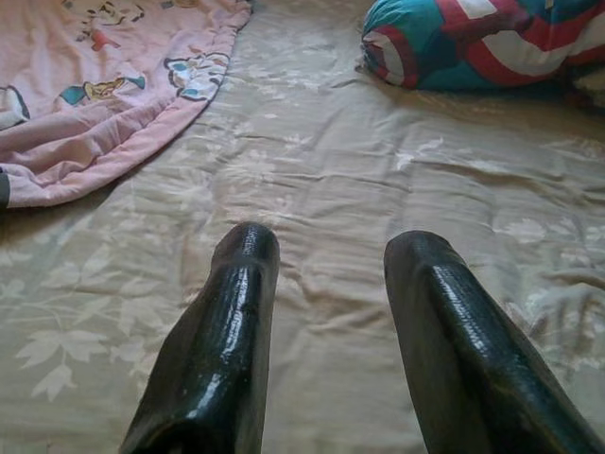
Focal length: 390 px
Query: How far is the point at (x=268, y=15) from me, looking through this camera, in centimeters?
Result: approx. 106 cm
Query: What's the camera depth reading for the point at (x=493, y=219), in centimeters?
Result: approx. 58 cm
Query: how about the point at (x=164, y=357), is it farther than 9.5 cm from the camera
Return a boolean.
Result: false
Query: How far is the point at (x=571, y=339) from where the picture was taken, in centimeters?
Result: approx. 43 cm
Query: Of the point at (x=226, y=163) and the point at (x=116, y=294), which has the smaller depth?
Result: the point at (x=116, y=294)
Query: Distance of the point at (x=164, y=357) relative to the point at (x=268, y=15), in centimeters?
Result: approx. 118 cm
